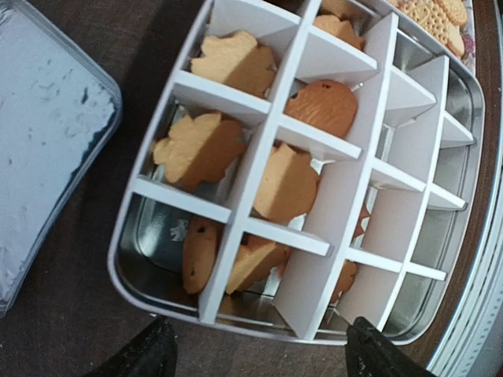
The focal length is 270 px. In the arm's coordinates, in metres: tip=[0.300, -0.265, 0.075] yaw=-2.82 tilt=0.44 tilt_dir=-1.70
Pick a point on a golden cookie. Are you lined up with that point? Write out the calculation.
Golden cookie: pixel (234, 62)
Going straight down, the gripper lands at: (245, 294)
Offset right in the image ≈ -0.007 m
Offset up in the image ≈ 0.119 m
Image right, in the arm's axes = (cos(yaw), sin(yaw)) = (cos(-2.82), sin(-2.82)) = (-0.949, -0.316)
Image up, in the arm's axes = (-sin(yaw), cos(yaw)) = (0.316, -0.949)
Move = offset right * image right + offset up * image up = -0.007 * (-0.949, -0.316) + 0.119 * (0.316, -0.949) = (0.044, -0.111) m
Goal = tip + move = (0.300, -0.265) + (0.044, -0.111) = (0.344, -0.376) m
Length of the move = sqrt(0.044^2 + (-0.111)^2) = 0.119 m
Lined up (within 0.02 m)? 0.119 >= 0.02, so no
